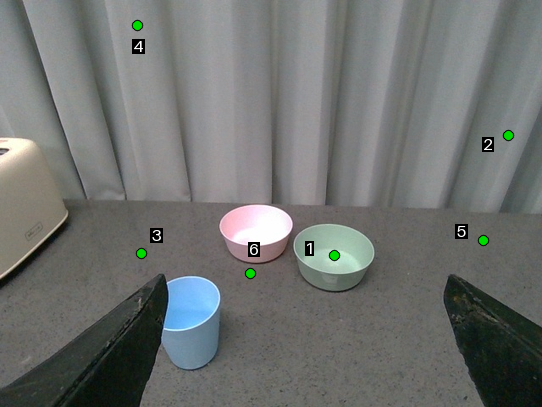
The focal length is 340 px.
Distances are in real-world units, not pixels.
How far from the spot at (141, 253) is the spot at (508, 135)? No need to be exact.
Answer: The 3D distance between the spot at (508, 135) and the spot at (141, 253) comes to 0.69 m.
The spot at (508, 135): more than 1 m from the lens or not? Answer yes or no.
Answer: no
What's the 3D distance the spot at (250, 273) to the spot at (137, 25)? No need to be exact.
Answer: In the real scene, the spot at (250, 273) and the spot at (137, 25) are separated by 0.43 m, point to point.
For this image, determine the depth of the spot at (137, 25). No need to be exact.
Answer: The spot at (137, 25) lies at roughly 0.52 m from the camera.
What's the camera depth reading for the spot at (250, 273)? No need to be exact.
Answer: The depth of the spot at (250, 273) is 0.52 m.
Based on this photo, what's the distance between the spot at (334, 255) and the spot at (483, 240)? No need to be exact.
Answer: The direct distance between the spot at (334, 255) and the spot at (483, 240) works out to 0.28 m.
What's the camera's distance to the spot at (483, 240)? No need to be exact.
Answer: Looking through the camera, the spot at (483, 240) is about 0.60 m away.
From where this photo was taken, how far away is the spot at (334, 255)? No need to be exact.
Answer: Looking through the camera, the spot at (334, 255) is about 0.55 m away.
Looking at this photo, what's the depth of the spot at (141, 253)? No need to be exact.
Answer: The depth of the spot at (141, 253) is 0.57 m.
